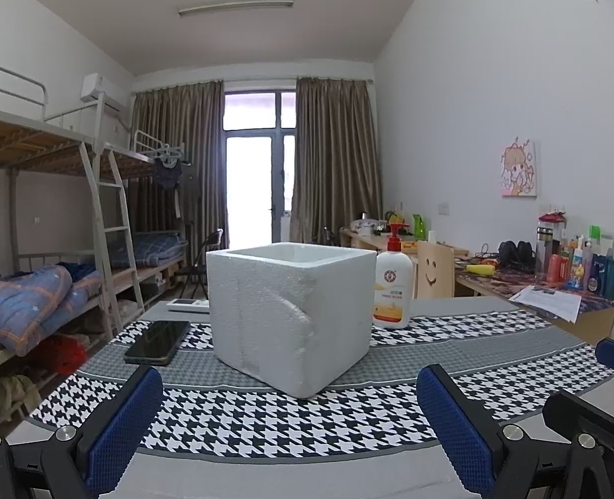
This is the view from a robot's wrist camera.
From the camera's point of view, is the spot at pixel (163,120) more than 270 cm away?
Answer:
Yes
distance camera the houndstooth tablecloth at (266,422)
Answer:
I'd estimate 28.7 cm.
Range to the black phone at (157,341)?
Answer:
The black phone at (157,341) sits about 44.6 cm away.
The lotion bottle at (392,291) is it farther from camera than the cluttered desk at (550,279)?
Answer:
No
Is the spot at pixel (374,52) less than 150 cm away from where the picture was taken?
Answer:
No
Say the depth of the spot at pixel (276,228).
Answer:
Approximately 404.0 cm.
